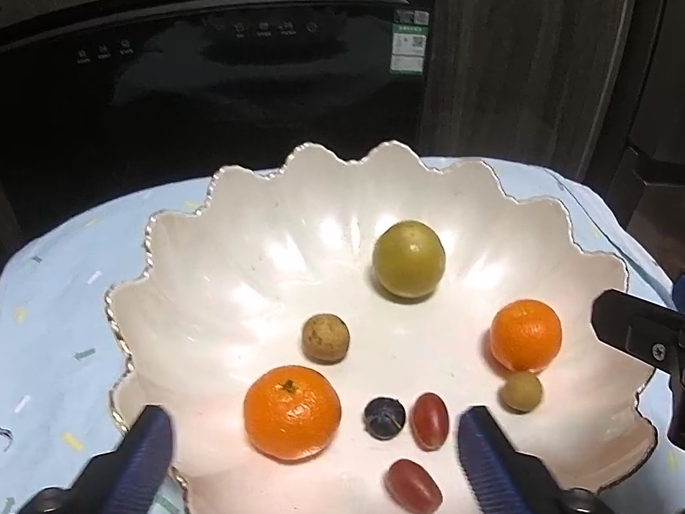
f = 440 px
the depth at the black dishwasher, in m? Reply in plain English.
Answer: The distance from the camera to the black dishwasher is 0.479 m.
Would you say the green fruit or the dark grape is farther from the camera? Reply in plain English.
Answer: Checking the green fruit against the dark grape, the farther from the camera turns out to be the green fruit.
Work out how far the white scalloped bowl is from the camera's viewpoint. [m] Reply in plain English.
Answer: The white scalloped bowl appears at a camera distance of 0.280 m.
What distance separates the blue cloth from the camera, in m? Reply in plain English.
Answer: The camera is separated from the blue cloth by 0.234 m.
